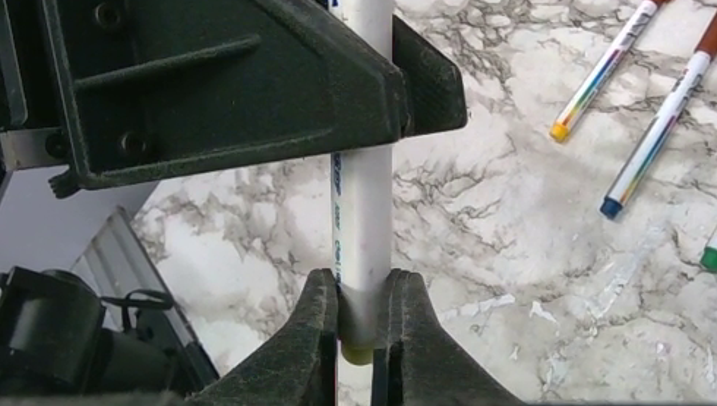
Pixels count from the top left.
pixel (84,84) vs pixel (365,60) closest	pixel (365,60)
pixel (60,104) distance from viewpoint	15.3 centimeters
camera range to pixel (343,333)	10.3 centimeters
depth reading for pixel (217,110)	13.7 centimeters
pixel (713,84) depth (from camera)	32.3 centimeters
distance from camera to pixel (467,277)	37.1 centimeters
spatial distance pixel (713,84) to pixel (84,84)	30.9 centimeters
